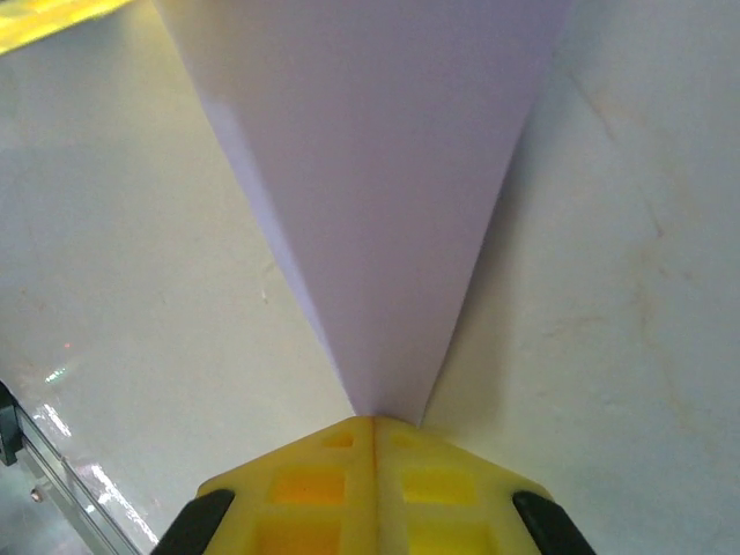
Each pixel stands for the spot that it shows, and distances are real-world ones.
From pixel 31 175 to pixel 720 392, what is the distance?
19.4 cm

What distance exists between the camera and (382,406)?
3.62 inches

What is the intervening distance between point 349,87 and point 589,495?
0.248 ft

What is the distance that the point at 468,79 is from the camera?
2.43 inches

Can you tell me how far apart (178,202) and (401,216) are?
6.3 cm

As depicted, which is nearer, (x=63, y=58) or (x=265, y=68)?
(x=265, y=68)

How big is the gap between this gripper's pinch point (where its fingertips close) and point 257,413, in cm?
3.9

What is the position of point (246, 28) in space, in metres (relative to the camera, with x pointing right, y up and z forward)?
(-0.022, 0.045, 0.081)

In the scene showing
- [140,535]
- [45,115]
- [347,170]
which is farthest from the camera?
[140,535]

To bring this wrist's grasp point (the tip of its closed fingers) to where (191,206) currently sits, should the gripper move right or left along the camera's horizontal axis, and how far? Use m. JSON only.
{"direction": "left", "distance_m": 0.043}

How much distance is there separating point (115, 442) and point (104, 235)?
104 millimetres

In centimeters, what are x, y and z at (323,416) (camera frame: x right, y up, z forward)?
(-1.0, -3.2, 10.3)

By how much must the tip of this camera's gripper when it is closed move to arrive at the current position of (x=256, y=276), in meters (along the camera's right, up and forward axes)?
(-0.026, 0.034, 0.008)

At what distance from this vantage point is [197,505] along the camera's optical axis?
0.06 m

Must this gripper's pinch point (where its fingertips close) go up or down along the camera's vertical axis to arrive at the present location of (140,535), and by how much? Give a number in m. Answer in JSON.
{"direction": "down", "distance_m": 0.089}

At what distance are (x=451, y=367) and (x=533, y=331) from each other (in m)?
0.02

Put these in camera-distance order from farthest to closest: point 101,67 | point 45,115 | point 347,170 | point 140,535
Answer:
point 140,535 > point 45,115 > point 101,67 > point 347,170

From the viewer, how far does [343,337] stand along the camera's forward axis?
9.2 cm

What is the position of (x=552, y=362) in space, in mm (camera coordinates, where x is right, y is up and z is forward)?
(28, -13, 68)

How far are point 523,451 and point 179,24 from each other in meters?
0.10

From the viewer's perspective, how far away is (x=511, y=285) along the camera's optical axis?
0.07 meters

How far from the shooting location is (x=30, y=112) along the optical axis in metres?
0.14

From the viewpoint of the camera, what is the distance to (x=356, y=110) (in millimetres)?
73

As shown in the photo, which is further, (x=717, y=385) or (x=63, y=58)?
(x=63, y=58)

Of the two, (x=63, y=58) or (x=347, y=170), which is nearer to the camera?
(x=347, y=170)

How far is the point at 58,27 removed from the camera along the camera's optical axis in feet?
0.30

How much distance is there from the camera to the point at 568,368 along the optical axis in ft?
0.22
